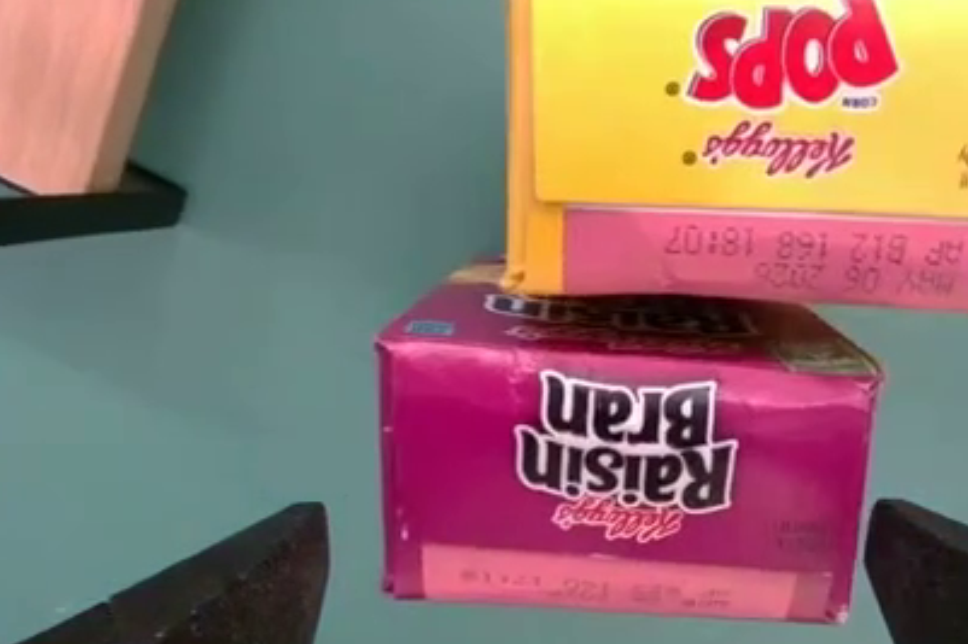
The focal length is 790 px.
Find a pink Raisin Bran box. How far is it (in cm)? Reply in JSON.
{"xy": [626, 435], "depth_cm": 9.9}
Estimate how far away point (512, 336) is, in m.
0.104
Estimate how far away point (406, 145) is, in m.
0.219
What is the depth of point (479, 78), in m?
0.213
